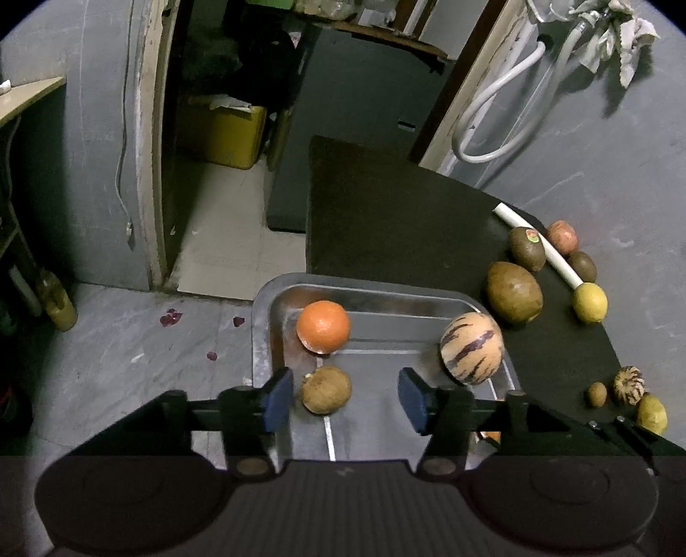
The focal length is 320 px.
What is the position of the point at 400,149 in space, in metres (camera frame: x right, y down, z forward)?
(0.201, -0.561, 1.109)

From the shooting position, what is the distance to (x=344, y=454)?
0.573 ft

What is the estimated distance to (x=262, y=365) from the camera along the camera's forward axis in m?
0.18

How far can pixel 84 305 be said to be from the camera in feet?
2.77

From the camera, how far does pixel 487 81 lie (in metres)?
0.56

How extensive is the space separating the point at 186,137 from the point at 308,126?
31.04 inches

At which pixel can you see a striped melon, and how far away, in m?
[470,348], 0.210 m

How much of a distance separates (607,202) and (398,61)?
2.591 feet

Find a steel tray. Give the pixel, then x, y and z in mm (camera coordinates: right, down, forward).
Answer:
[382,296], at (27, 0, 246)

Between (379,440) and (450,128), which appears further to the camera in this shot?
(450,128)

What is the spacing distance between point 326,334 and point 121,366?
3.073ft

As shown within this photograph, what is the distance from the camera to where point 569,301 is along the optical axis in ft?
1.29

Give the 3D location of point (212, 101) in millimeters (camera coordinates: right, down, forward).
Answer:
(-644, -930, 1211)

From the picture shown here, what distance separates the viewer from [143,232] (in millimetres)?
792

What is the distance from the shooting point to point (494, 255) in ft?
1.25

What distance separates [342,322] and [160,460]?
15.1 centimetres

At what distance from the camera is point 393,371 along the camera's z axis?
0.22m

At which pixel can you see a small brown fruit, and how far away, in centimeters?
(327,389), 17.1 centimeters

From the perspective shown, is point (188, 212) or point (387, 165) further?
point (188, 212)

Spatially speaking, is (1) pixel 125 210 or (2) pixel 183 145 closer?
(1) pixel 125 210
